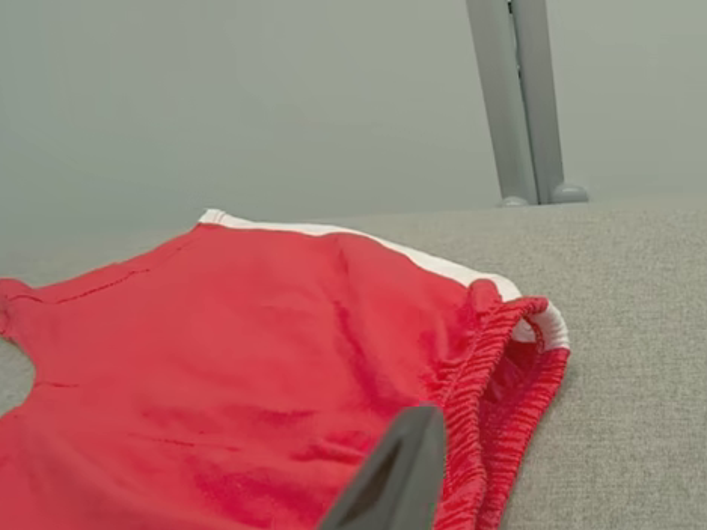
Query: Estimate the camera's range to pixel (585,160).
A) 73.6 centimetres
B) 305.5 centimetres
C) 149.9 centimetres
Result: A) 73.6 centimetres
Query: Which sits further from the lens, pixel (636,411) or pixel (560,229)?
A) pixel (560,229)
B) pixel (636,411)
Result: A) pixel (560,229)
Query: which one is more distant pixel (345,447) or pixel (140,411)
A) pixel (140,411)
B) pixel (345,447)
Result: A) pixel (140,411)
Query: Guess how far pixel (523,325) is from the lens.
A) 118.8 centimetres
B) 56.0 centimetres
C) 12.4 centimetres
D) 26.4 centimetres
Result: D) 26.4 centimetres
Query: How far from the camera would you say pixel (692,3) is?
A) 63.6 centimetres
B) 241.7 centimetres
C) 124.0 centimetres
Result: A) 63.6 centimetres
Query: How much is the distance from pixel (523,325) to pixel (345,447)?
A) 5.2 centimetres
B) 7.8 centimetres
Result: B) 7.8 centimetres
